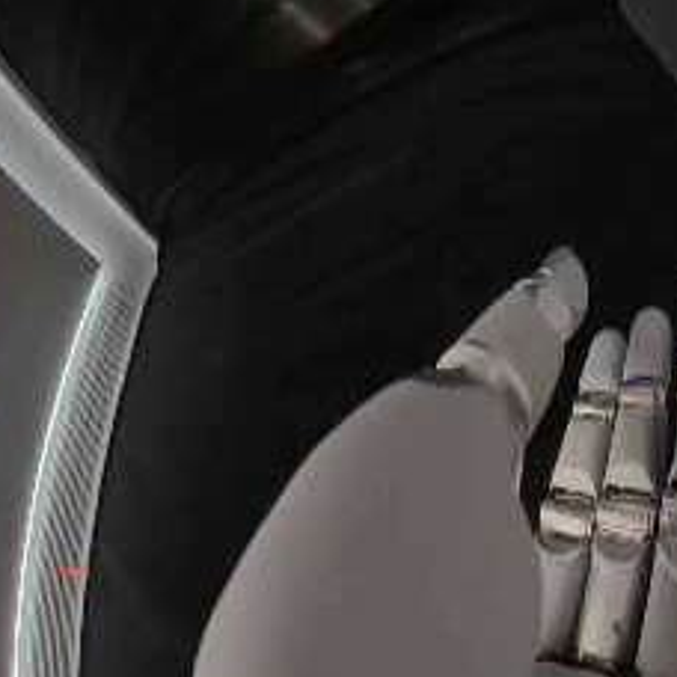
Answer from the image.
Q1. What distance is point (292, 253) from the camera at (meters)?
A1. 1.14

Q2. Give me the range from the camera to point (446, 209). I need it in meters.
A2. 0.89

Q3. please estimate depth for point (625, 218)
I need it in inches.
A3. 25

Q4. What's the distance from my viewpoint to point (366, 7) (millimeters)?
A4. 1155

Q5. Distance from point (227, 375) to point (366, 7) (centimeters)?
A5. 95

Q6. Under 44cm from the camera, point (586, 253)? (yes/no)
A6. no

